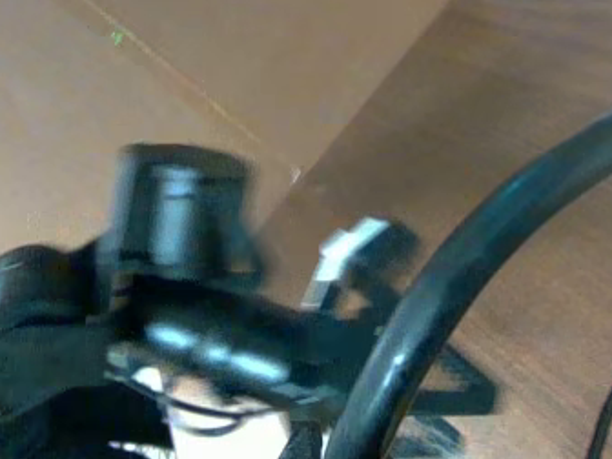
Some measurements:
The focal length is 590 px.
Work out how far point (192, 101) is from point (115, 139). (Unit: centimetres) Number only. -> 12.0
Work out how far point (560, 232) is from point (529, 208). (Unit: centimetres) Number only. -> 50.6
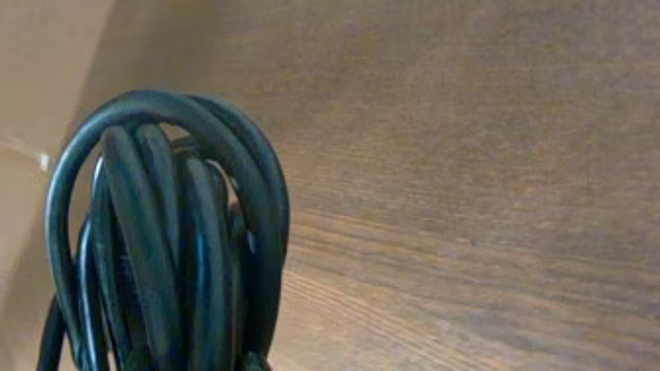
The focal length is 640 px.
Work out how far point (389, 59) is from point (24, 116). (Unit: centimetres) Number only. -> 55.7
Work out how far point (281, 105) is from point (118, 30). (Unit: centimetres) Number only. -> 40.8
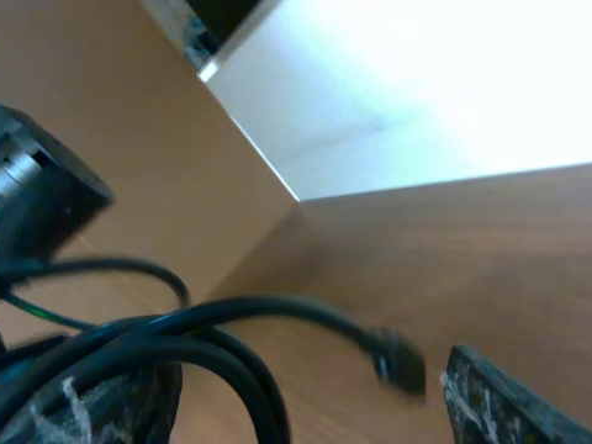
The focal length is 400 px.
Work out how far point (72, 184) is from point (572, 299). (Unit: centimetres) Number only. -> 37.8
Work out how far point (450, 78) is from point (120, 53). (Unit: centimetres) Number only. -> 66.8
